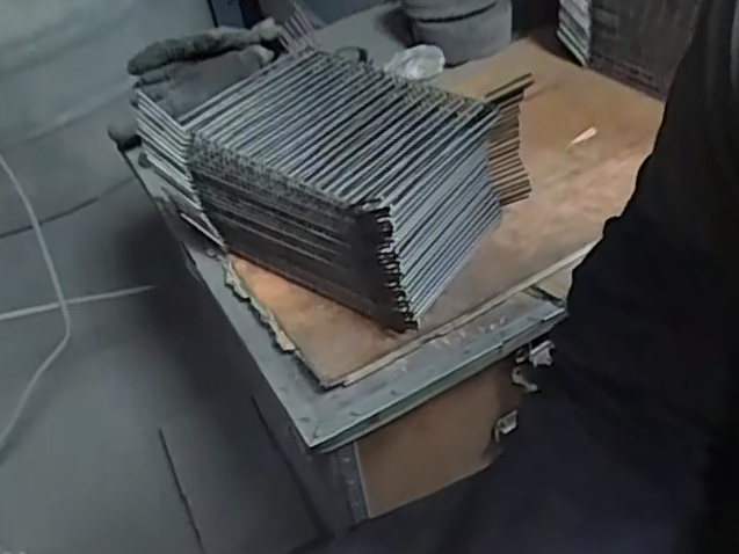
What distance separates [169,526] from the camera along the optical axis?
1.017 meters

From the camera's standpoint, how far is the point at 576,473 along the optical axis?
389 mm

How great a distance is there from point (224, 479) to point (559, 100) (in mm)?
696

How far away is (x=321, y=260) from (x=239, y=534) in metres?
0.535

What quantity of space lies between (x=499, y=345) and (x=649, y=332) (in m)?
0.307

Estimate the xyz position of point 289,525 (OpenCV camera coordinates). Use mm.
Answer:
(-111, 344, 991)

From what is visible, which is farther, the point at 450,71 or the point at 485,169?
the point at 450,71

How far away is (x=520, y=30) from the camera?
106.7 cm

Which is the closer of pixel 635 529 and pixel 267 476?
pixel 635 529

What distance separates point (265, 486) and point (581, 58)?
74.2 centimetres

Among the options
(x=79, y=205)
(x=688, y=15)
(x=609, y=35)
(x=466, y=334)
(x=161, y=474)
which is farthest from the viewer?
(x=79, y=205)

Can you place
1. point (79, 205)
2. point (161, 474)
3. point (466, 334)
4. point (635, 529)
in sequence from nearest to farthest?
point (635, 529) < point (466, 334) < point (161, 474) < point (79, 205)

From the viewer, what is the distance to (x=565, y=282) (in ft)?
2.373

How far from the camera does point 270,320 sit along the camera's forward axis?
0.678 meters

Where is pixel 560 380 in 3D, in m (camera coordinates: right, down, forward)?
(0.109, 0.059, 0.409)

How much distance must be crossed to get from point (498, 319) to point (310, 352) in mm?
180

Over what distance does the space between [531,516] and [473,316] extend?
1.016ft

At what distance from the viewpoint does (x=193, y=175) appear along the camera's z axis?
67.0 centimetres

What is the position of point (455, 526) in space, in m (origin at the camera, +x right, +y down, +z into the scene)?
(0.049, 0.142, 0.408)

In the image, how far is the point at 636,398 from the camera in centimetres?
37.2

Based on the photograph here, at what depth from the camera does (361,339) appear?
65.0cm

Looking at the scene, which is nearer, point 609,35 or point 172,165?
point 172,165

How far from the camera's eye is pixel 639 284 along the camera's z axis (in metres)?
0.357
